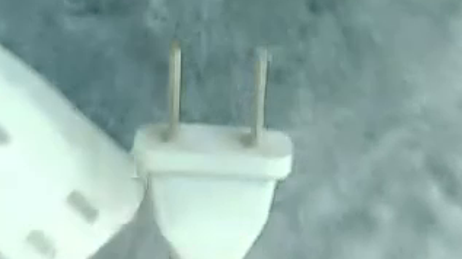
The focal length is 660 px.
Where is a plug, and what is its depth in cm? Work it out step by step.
Position in the image: (212, 176)
Opposite edges: (153, 208), (287, 174)
Apparent size = sqrt((287 - 153)^2 + (208 - 174)^2) = 138 px
Actual size: about 2.4 cm
Distance = focal length * actual size / apparent size = 660 * 2.4 / 138 = 11.5 cm
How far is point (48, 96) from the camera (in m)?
0.12
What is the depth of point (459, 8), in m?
0.14
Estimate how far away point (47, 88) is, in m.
0.13
